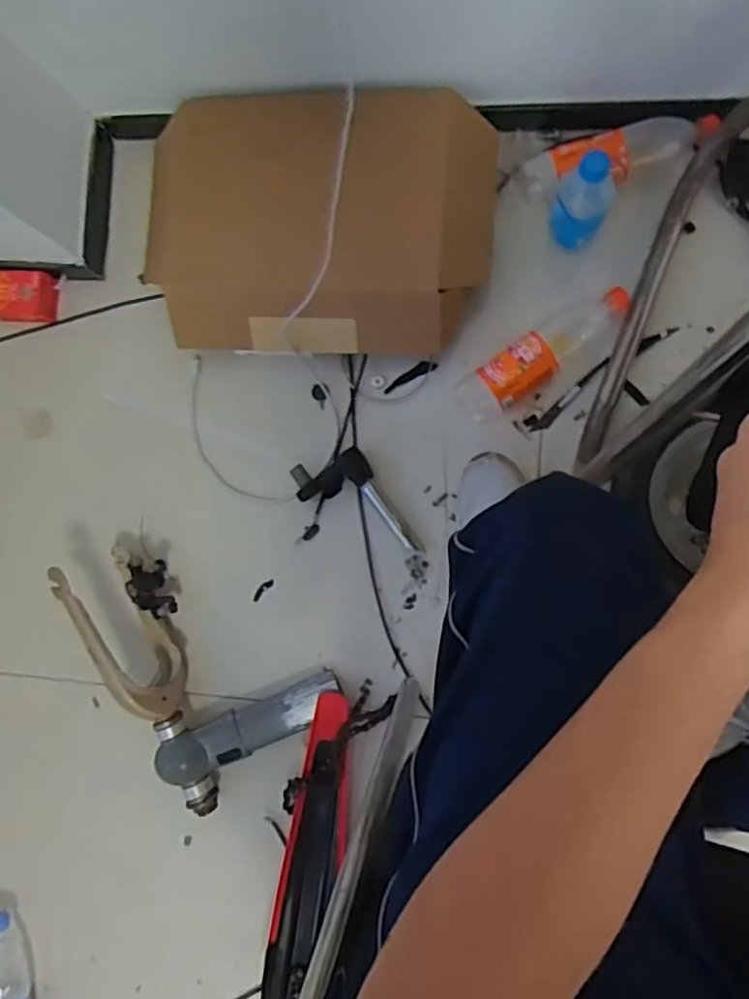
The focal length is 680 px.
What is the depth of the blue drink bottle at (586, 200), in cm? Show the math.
Edge pixels: (604, 152), (560, 248)
Physical size ≈ 12.5 cm
Size in the image = √((604 − 560)² + (248 − 152)²) = 106 px
Distance from the camera = focal length × physical size ÷ size in the image = 680 × 12.5 ÷ 106 = 80.2 cm
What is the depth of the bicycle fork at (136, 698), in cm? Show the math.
Edge pixels: (57, 567), (201, 816)
Physical size ≈ 37.4 cm
Size in the image = √((201 − 57)² + (816 − 567)²) = 288 px
Distance from the camera = focal length × physical size ÷ size in the image = 680 × 37.4 ÷ 288 = 88.3 cm
